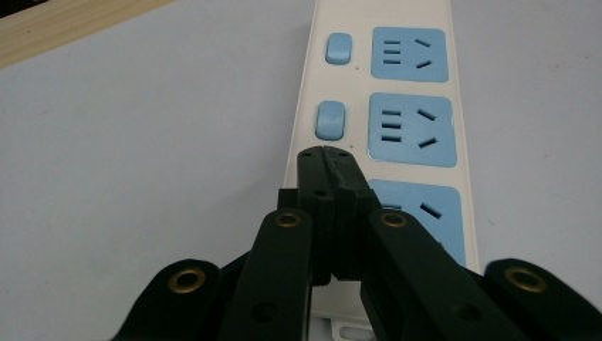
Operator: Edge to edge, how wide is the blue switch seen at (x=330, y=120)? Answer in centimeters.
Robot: 1.1 cm
